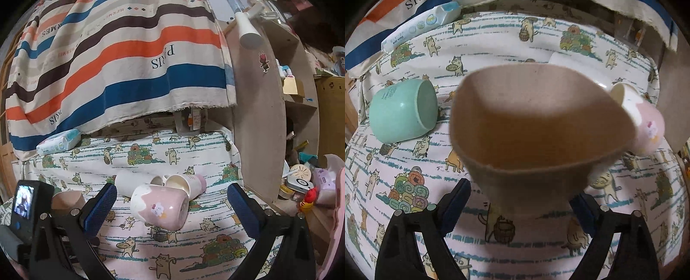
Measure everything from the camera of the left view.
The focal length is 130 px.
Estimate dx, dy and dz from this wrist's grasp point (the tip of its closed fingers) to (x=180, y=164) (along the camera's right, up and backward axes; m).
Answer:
(0.023, -0.024, -0.273)

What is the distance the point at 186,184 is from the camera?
295 millimetres

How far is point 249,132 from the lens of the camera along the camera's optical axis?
317mm

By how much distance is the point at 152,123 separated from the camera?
0.529 m

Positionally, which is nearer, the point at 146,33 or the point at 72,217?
the point at 72,217

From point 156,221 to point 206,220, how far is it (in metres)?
0.109

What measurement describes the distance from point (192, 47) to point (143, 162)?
358 millimetres

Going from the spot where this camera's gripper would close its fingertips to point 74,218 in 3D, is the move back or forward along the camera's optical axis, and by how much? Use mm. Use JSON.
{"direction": "back", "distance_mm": 72}

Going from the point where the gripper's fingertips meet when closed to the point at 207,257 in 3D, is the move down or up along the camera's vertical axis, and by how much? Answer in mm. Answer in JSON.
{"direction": "down", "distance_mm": 139}

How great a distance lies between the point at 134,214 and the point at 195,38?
0.466m

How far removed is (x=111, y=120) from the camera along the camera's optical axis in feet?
1.096

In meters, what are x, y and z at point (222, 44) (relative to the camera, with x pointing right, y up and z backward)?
(0.155, 0.313, -0.301)

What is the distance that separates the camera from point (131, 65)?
0.321m

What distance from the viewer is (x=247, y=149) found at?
33.6cm

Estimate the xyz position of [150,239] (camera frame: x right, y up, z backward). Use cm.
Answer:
(-4.1, -17.1, -19.5)

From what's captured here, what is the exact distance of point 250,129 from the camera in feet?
1.026

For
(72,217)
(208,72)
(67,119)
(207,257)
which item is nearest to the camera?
(72,217)

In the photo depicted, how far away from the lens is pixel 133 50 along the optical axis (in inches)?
12.26

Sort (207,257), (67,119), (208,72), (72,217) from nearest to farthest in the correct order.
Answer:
1. (72,217)
2. (207,257)
3. (208,72)
4. (67,119)

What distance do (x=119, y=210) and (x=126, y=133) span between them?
0.295 metres

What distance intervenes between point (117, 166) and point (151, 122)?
0.231 meters

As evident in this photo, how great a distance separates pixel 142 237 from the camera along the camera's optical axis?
198mm

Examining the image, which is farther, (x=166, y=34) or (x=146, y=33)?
(x=146, y=33)

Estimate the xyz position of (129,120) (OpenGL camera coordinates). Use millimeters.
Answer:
(-174, 99, -514)

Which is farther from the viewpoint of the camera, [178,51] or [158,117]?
[158,117]

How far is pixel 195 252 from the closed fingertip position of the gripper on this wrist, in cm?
14.6

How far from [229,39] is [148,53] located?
261 mm
